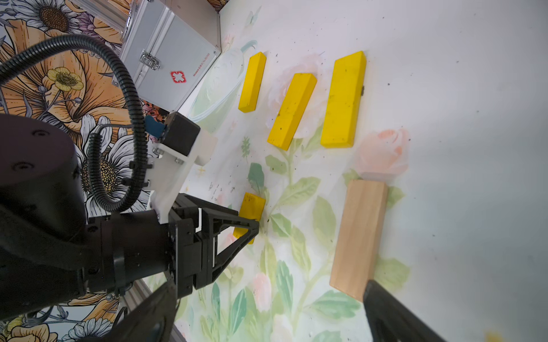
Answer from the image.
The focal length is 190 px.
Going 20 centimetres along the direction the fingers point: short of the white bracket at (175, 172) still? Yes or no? no
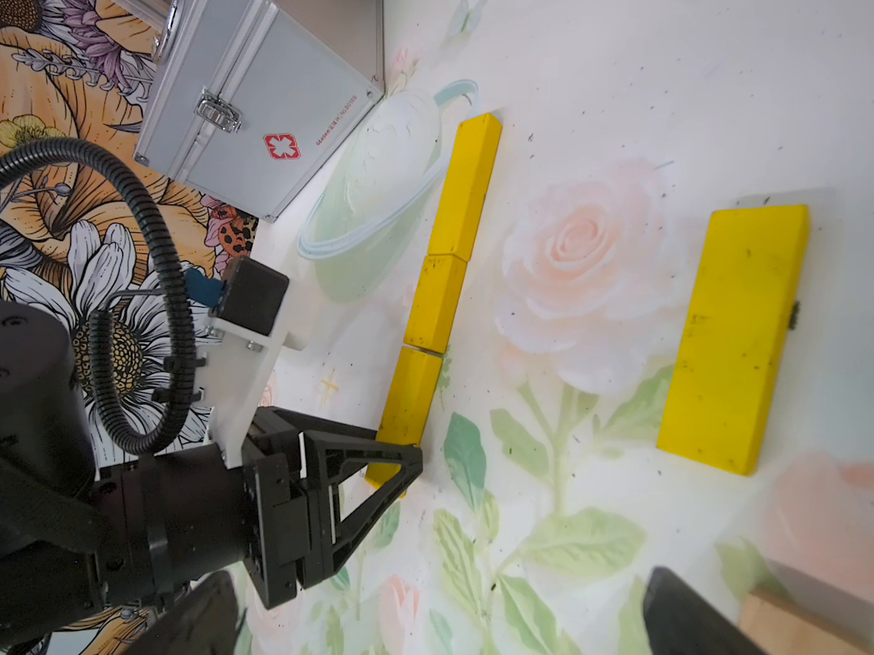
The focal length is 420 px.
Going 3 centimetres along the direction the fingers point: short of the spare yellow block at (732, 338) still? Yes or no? yes
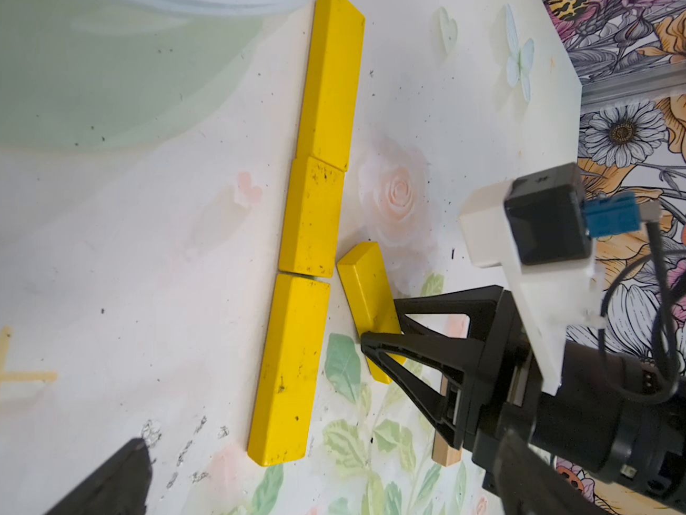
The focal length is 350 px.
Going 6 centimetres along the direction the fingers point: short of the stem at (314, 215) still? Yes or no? yes
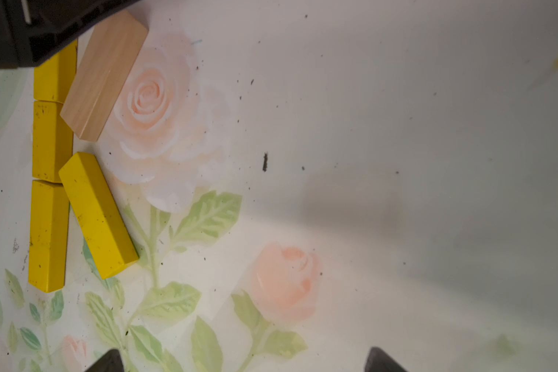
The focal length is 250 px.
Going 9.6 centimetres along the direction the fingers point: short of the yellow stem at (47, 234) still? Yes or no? yes
